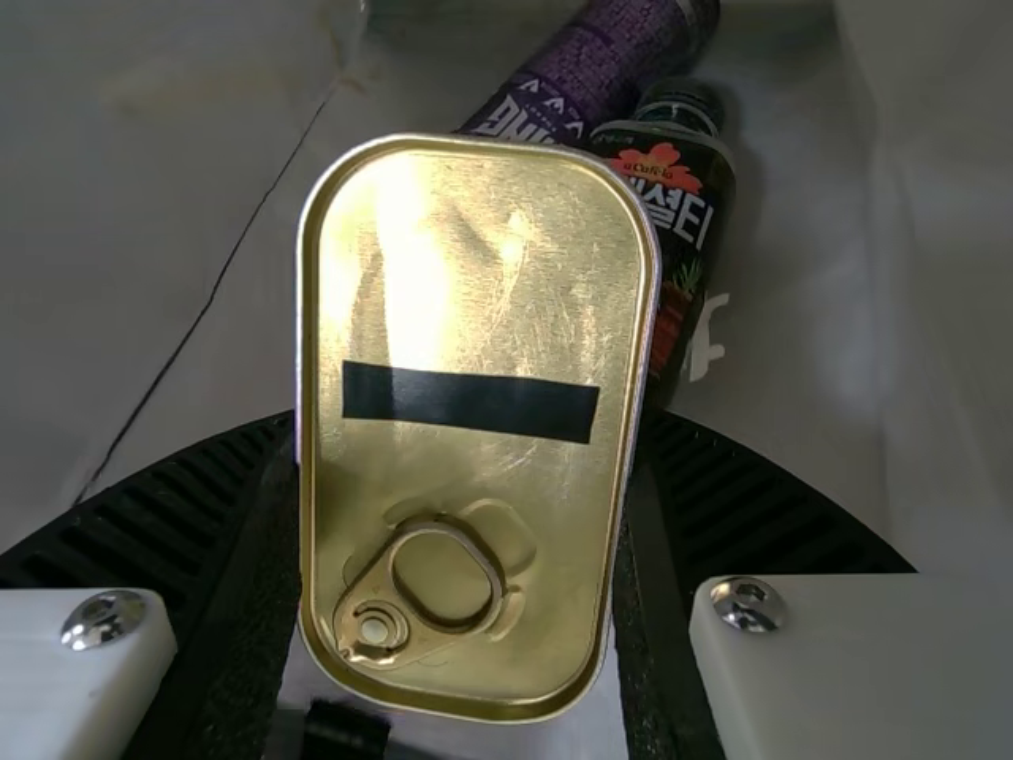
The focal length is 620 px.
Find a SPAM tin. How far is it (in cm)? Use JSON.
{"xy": [475, 301], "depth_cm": 9.6}
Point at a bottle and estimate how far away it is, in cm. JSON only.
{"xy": [678, 198], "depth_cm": 22.5}
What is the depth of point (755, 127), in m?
0.310
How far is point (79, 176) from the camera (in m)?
0.363
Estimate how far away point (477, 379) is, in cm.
9.8
